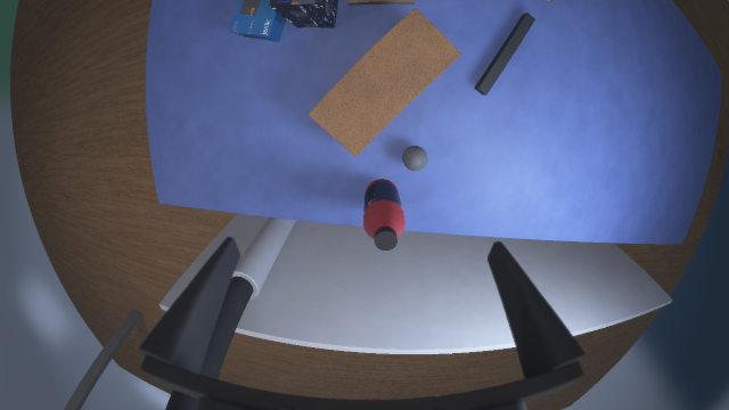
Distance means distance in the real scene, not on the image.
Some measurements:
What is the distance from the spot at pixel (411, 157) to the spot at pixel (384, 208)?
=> 10.4 cm
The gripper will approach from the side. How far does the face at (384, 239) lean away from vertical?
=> 89 deg
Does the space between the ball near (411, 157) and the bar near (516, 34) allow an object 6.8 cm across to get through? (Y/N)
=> Y
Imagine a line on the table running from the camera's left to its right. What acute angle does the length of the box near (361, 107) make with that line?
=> 46 deg
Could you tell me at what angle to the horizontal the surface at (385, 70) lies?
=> 0 deg
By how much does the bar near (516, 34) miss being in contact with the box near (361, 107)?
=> 6.4 cm
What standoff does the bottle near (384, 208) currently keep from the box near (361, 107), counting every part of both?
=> 6.7 cm
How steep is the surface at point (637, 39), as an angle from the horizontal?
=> 0 deg
